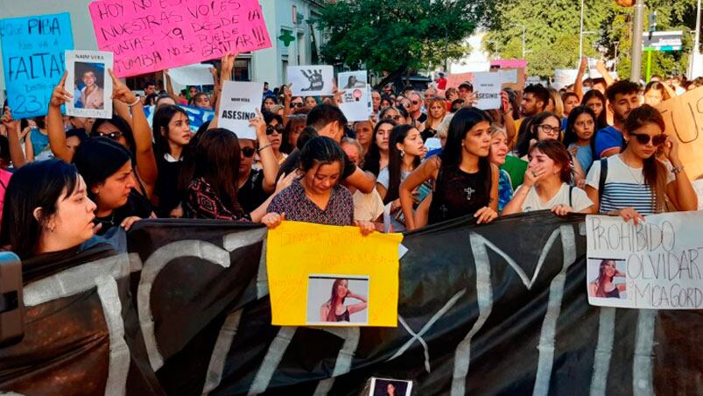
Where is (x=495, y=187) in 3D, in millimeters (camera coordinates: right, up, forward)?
(838, 63, 4953)

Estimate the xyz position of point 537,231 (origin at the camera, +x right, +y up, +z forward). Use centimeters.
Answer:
(93, -17, 425)

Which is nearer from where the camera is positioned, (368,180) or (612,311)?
(612,311)

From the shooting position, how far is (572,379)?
411 centimetres

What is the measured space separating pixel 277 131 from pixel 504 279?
131 inches

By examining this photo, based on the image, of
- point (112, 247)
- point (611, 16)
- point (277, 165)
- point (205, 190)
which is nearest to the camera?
point (112, 247)

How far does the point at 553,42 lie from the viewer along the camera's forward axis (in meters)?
58.1

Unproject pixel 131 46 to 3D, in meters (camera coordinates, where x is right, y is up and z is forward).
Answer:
(-1.68, 1.15, 6.52)

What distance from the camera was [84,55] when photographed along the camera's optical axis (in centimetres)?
569

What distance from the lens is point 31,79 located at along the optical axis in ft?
20.4

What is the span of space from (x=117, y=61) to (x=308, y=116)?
1.67 m

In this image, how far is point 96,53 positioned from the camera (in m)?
5.70

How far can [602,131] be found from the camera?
21.4ft

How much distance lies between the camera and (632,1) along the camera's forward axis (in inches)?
366

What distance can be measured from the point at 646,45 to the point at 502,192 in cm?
2138

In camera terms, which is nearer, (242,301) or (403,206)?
(242,301)

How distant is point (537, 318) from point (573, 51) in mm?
53102

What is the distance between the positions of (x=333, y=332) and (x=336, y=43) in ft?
105

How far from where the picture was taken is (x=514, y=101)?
1131 cm

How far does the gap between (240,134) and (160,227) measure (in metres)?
2.01

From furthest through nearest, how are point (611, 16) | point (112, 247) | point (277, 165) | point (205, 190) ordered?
point (611, 16) > point (277, 165) > point (205, 190) > point (112, 247)

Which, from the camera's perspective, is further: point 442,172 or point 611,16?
point 611,16

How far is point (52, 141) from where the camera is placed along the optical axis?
5.21m
